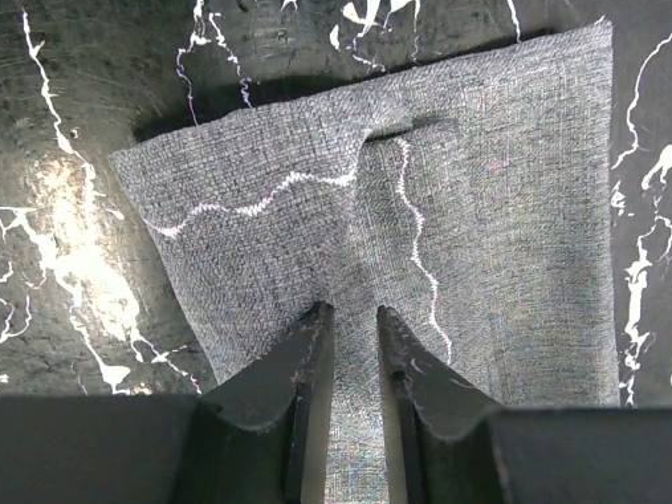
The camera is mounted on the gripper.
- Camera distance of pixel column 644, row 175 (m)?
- 0.194 m
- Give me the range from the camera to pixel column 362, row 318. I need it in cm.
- 16.1 cm
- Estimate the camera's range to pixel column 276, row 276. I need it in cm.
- 15.3 cm
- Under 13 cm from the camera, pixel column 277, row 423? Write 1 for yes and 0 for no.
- 1
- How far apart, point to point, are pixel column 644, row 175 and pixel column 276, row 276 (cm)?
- 14.9 cm
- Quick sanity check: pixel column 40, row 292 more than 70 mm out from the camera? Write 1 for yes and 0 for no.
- 1
